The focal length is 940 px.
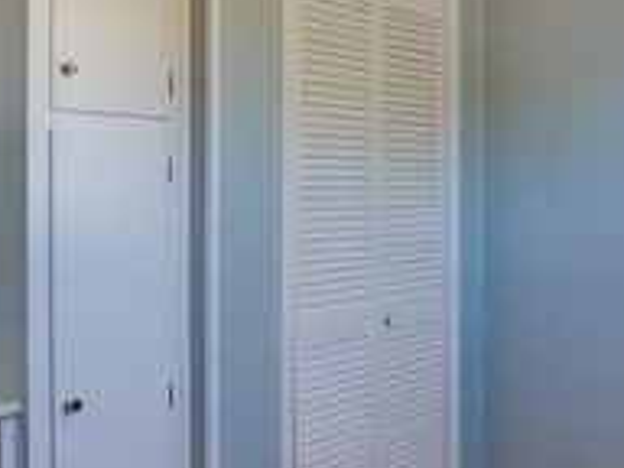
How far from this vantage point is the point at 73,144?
2.36 meters

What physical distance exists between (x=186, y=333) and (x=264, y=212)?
1.35 feet

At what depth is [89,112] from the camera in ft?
7.85

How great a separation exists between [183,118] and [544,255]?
1501mm

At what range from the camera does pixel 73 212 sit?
236 centimetres

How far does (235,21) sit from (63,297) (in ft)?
2.92

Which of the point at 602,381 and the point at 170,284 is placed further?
the point at 602,381

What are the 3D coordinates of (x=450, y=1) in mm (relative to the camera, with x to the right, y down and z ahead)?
(505, -838, 3399)

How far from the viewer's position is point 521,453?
3.49 meters

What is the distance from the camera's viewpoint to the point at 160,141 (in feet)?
8.37

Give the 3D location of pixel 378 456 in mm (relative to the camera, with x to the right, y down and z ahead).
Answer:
(230, 749, 3154)

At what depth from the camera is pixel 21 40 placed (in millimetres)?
2298

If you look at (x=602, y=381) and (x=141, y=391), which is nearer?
(x=141, y=391)

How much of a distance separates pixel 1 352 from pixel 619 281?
6.62 feet

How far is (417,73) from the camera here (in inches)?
129

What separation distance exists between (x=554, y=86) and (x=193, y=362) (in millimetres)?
1670

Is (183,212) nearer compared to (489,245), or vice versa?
(183,212)

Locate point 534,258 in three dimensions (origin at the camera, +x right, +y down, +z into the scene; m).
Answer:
(0.83, 0.09, 3.44)

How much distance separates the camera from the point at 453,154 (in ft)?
11.3

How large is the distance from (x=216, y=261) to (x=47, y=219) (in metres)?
0.48

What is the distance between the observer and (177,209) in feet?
8.49
